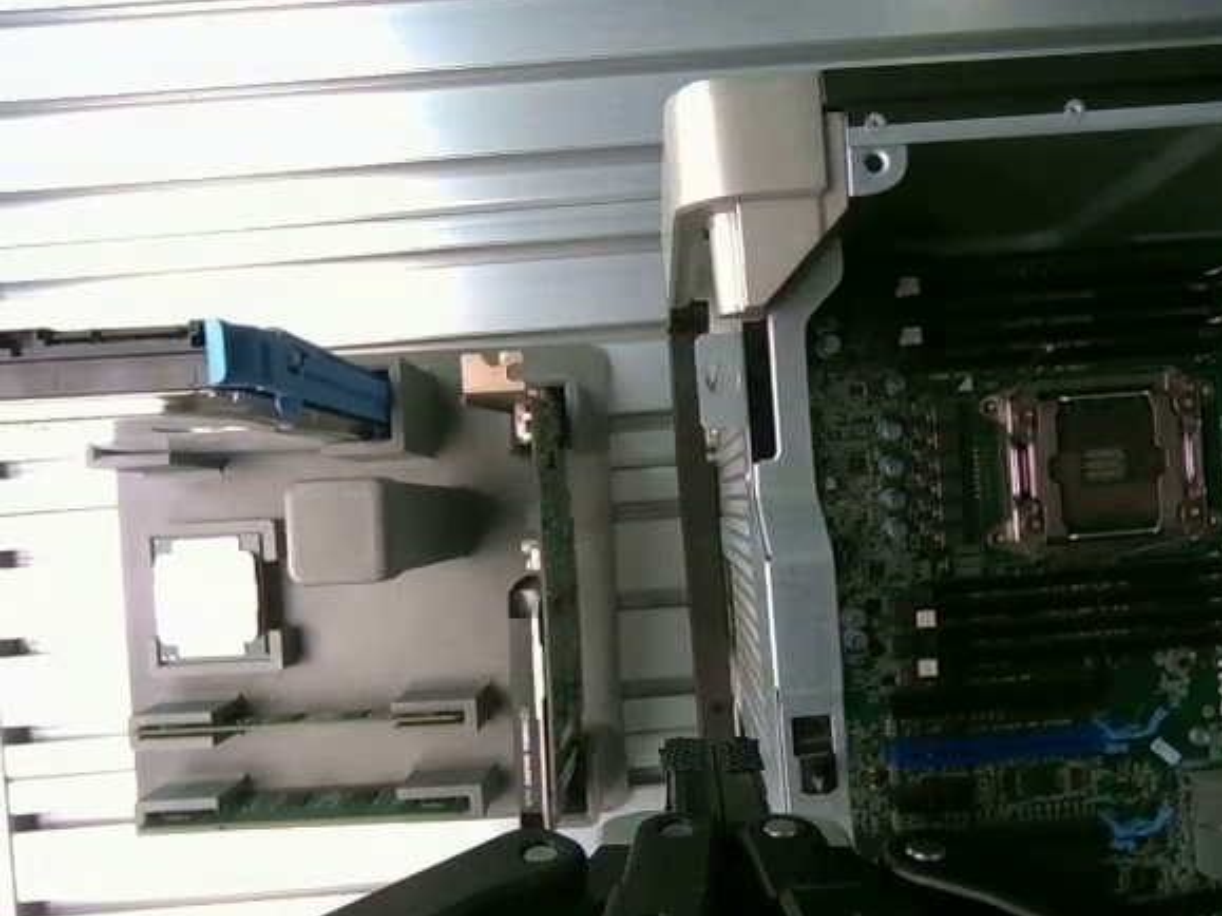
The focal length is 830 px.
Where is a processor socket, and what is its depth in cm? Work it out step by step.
Location: (1104, 452)
Edges: (1003, 470), (1201, 457)
Size in pixels = √((1201 - 1003)² + (470 - 457)²) = 198 px
Physical size ≈ 8.6 cm
Distance = focal length · physical size / size in pixels = 830 · 8.6 / 198 = 36.1 cm
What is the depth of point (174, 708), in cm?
35.1
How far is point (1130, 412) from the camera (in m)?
0.354
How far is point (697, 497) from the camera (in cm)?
35.6
